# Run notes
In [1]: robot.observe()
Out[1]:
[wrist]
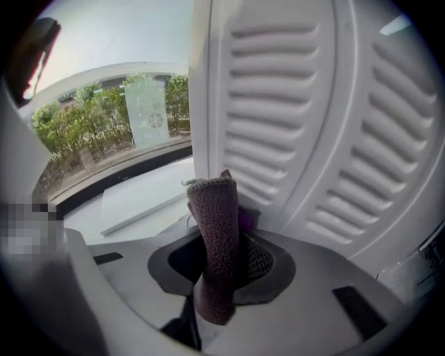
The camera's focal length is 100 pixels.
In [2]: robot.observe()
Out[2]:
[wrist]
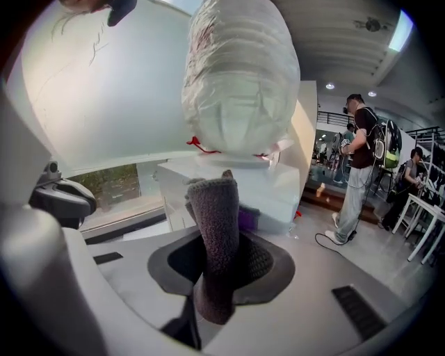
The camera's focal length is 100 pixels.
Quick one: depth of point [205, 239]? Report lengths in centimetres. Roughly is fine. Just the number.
7
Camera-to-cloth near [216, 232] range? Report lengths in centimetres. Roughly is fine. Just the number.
7
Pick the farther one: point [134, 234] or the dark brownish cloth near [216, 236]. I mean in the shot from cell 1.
point [134, 234]
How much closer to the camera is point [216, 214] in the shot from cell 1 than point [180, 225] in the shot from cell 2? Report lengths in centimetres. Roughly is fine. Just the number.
13
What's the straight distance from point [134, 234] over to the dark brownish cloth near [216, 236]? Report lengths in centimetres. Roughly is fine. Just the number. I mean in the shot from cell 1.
26
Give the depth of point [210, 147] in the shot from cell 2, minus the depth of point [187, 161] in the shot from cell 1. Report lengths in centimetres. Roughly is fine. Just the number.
-24
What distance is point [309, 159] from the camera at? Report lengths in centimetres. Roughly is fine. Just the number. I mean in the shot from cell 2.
108
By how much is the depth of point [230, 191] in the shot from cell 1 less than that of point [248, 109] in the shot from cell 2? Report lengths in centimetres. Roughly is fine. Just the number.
6
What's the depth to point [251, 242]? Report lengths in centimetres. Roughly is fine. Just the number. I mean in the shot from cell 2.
7
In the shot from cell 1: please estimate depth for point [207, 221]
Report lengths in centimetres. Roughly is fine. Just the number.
7
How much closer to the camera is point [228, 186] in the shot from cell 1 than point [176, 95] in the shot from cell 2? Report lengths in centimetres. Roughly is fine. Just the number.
49
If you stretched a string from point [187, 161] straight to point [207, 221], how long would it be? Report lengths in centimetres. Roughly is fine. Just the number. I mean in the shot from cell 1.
42
